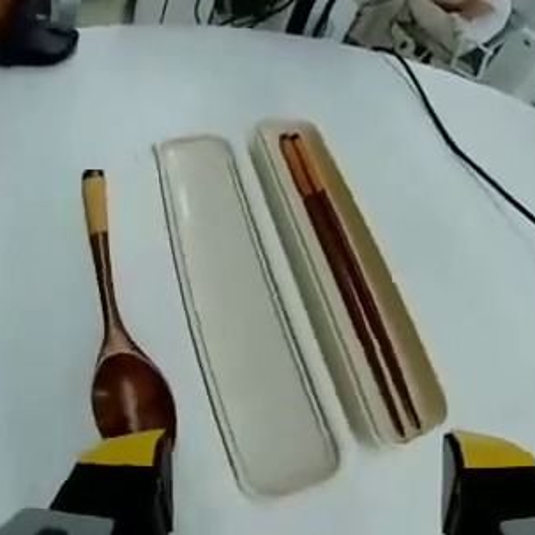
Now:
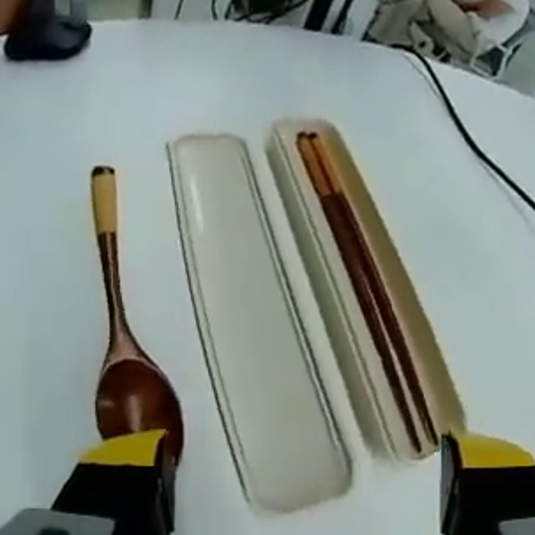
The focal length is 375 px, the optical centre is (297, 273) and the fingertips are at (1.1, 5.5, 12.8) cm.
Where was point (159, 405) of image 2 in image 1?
[153, 396]
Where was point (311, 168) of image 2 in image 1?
[294, 168]
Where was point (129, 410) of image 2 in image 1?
[125, 401]
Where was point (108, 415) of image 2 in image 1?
[104, 406]
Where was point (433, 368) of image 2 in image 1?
[416, 361]
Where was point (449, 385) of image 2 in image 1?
[432, 377]
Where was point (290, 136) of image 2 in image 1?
[273, 138]
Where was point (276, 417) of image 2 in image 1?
[265, 406]
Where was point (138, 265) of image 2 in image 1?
[129, 264]
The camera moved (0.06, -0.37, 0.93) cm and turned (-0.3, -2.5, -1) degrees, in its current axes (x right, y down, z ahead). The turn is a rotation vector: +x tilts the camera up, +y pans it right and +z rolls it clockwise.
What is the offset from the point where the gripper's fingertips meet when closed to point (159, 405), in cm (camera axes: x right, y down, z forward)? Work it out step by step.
Match in image 1: (153, 396)
Lens distortion: too large to triangulate
Depth by eye ~ 14.8 cm
Right of the camera ~ -6.0 cm
Down from the camera ~ 5.7 cm
From the fingertips = (right, down, depth) - fingertips = (-6.0, 5.7, 14.8) - (1.1, 5.5, 12.8) = (-7.1, 0.2, 2.0) cm
Between the fingers? no
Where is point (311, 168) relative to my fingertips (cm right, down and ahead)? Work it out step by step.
Match in image 1: (294, 168)
Lens distortion: small
Corrected for the turn = (294, 168) rotated by (0.3, 2.5, 1) degrees = (312, 166)
Parallax in y = 166 - 168 = -2 px, too small to triangulate
Depth by eye ~ 26.1 cm
Right of the camera ~ 1.0 cm
Down from the camera ~ -7.5 cm
From the fingertips = (right, down, depth) - fingertips = (1.0, -7.5, 26.1) - (1.1, 5.5, 12.8) = (-0.1, -13.0, 13.3) cm
Between the fingers? no
